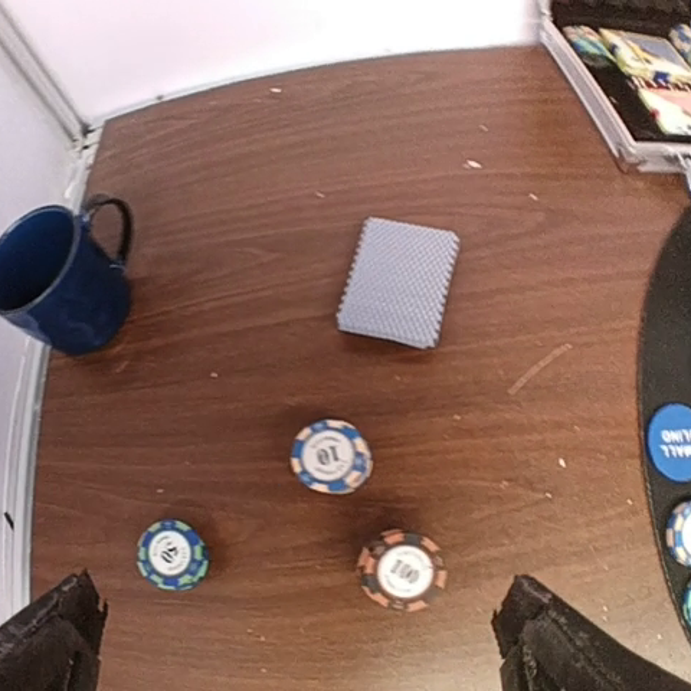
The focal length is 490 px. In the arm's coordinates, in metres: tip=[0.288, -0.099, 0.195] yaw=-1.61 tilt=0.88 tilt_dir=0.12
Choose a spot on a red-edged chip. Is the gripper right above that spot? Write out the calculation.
Red-edged chip: at (400, 570)
Where the gripper would land: (359, 584)
Gap right in the picture ≈ 0.024 m
Gap up in the picture ≈ 0.008 m
Picture right, in the arm's axes = (cos(yaw), sin(yaw)) = (cos(-1.61), sin(-1.61)) = (-0.039, -0.999)
Picture up, in the arm's axes = (-sin(yaw), cos(yaw)) = (0.999, -0.039)
Move = gap right × picture right + gap up × picture up = 0.024 × (-0.039, -0.999) + 0.008 × (0.999, -0.039) = (0.007, -0.024) m
Target = tip + move = (0.288, -0.099) + (0.007, -0.024) = (0.295, -0.123) m
Length of the move = √(0.007² + (-0.024)²) = 0.025 m
Lined up (within 0.02 m)? 0.025 ≥ 0.02, so no
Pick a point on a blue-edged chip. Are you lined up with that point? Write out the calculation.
Blue-edged chip: at (328, 457)
Where the gripper would land: (359, 584)
Gap right in the picture ≈ -0.013 m
Gap up in the picture ≈ 0.071 m
Picture right, in the arm's axes = (cos(yaw), sin(yaw)) = (cos(-1.61), sin(-1.61)) = (-0.039, -0.999)
Picture up, in the arm's axes = (-sin(yaw), cos(yaw)) = (0.999, -0.039)
Move = gap right × picture right + gap up × picture up = -0.013 × (-0.039, -0.999) + 0.071 × (0.999, -0.039) = (0.071, 0.010) m
Target = tip + move = (0.288, -0.099) + (0.071, 0.010) = (0.359, -0.089) m
Length of the move = √(0.071² + 0.010²) = 0.072 m
Lined up (within 0.02 m)? 0.072 ≥ 0.02, so no
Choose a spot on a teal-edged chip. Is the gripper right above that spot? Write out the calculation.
Teal-edged chip: at (170, 553)
Where the gripper would land: (359, 584)
Gap right in the picture ≈ -0.107 m
Gap up in the picture ≈ 0.017 m
Picture right, in the arm's axes = (cos(yaw), sin(yaw)) = (cos(-1.61), sin(-1.61)) = (-0.039, -0.999)
Picture up, in the arm's axes = (-sin(yaw), cos(yaw)) = (0.999, -0.039)
Move = gap right × picture right + gap up × picture up = -0.107 × (-0.039, -0.999) + 0.017 × (0.999, -0.039) = (0.021, 0.106) m
Target = tip + move = (0.288, -0.099) + (0.021, 0.106) = (0.309, 0.007) m
Length of the move = √(0.021² + 0.106²) = 0.108 m
Lined up (within 0.02 m)? 0.108 ≥ 0.02, so no
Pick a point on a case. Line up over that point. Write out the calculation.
Case: at (615, 104)
Where the gripper would land: (359, 584)
Gap right in the picture ≈ 0.252 m
Gap up in the picture ≈ 0.341 m
Picture right, in the arm's axes = (cos(yaw), sin(yaw)) = (cos(-1.61), sin(-1.61)) = (-0.039, -0.999)
Picture up, in the arm's axes = (-sin(yaw), cos(yaw)) = (0.999, -0.039)
Move = gap right × picture right + gap up × picture up = 0.252 × (-0.039, -0.999) + 0.341 × (0.999, -0.039) = (0.331, -0.265) m
Target = tip + move = (0.288, -0.099) + (0.331, -0.265) = (0.619, -0.364) m
Length of the move = √(0.331² + (-0.265)²) = 0.424 m
Lined up to begin with (within 0.02 m)? 0.424 ≥ 0.02, so no
